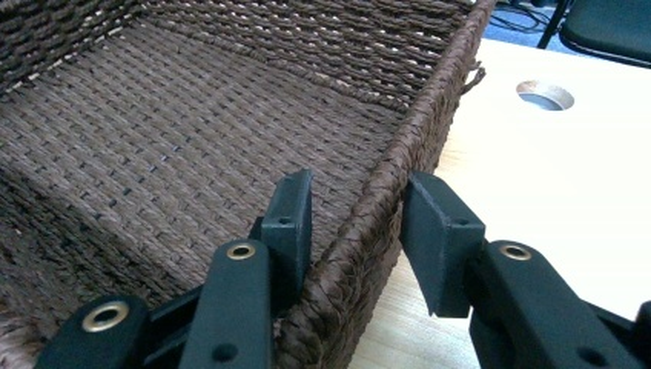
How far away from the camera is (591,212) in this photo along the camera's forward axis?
224 mm

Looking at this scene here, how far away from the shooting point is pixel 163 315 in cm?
6.3

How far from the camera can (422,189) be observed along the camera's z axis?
3.42 inches

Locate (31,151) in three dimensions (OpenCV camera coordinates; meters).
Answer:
(-0.228, -0.025, 0.257)

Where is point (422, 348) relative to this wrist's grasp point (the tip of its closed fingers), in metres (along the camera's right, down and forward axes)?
(0.042, 0.079, 0.061)

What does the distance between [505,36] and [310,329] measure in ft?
6.129

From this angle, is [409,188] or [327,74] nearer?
[409,188]

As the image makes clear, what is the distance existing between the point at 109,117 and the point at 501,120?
1.094ft

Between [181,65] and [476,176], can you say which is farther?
[181,65]

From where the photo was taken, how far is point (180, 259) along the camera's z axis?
0.197 metres

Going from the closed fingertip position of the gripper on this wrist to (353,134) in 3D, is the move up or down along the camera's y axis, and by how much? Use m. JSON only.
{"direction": "up", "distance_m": 0.045}

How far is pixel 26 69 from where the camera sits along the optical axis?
0.310 metres

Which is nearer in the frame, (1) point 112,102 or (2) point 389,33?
(2) point 389,33

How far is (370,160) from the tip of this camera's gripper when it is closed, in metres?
0.139

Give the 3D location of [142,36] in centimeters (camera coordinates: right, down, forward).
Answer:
(-19.8, -16.0, 35.9)

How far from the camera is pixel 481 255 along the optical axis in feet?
0.235

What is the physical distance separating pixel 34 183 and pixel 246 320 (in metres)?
0.267

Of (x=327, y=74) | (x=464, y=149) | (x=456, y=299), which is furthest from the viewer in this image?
(x=327, y=74)

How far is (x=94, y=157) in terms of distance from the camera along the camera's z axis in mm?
251

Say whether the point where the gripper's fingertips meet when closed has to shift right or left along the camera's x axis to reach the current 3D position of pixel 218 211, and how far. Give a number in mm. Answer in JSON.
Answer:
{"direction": "left", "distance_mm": 79}

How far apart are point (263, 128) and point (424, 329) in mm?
183

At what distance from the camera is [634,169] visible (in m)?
0.247

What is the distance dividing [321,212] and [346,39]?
0.478ft

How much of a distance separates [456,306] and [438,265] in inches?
0.45

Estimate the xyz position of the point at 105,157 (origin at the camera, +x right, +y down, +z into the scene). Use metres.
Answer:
(-0.166, -0.020, 0.251)

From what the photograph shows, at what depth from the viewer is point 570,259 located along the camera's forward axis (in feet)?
0.667

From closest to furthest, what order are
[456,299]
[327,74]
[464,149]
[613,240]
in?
[456,299]
[613,240]
[464,149]
[327,74]
